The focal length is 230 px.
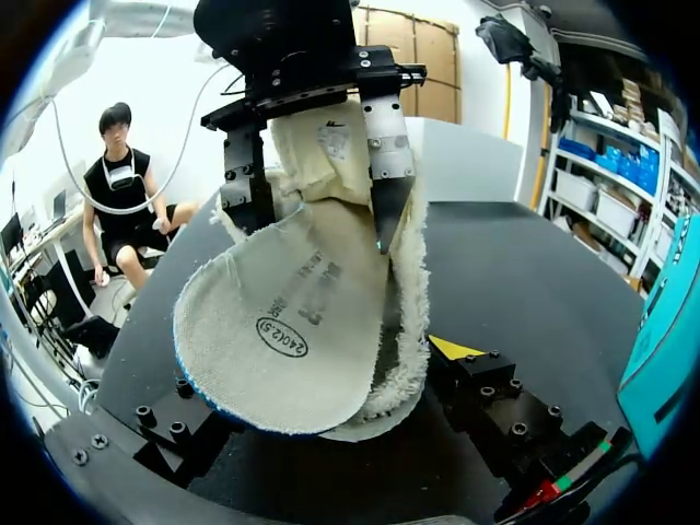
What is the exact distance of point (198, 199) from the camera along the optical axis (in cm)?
133.8

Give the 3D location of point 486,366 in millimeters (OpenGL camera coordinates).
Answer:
(49, -39, -68)

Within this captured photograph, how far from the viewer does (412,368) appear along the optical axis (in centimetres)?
8.0

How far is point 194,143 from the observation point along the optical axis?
113.1 cm

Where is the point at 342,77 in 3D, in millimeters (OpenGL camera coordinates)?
(-4, 92, -90)

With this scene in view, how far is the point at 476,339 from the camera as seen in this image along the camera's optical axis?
0.438 ft

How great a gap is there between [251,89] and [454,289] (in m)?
0.204

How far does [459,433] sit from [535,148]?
234.2cm

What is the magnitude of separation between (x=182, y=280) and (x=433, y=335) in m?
0.222

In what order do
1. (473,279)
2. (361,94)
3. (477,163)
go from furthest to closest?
(477,163) > (473,279) > (361,94)

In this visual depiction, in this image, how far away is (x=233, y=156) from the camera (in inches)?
4.42

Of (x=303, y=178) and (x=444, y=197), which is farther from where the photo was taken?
(x=444, y=197)

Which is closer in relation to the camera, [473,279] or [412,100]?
[473,279]

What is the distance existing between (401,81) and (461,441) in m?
0.184

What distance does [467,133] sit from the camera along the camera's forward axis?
318 millimetres

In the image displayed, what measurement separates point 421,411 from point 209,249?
0.250 meters

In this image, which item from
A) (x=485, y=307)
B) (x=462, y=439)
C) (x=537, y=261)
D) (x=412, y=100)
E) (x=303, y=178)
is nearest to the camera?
(x=462, y=439)

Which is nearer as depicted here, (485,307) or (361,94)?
(361,94)

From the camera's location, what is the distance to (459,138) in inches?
12.59

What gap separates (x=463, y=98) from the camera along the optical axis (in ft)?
4.151

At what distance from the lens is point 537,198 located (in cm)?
147.9

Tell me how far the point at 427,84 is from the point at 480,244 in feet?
4.904

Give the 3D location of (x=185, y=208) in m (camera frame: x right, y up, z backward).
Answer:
(-0.912, 0.284, -1.011)
